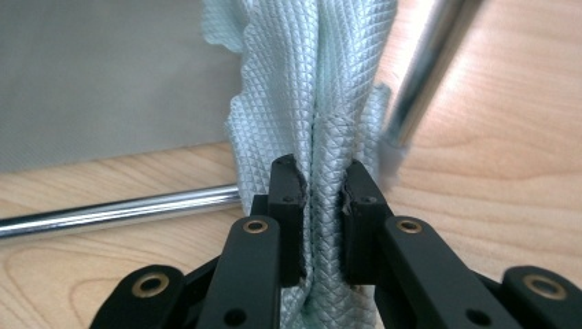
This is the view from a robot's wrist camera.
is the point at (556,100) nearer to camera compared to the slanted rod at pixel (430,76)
No.

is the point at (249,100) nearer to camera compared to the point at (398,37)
Yes.

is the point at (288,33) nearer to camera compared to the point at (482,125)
Yes.

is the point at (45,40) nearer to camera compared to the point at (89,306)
No.

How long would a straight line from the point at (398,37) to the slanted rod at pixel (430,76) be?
0.120 m.

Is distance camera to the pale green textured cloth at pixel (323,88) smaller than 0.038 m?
No.

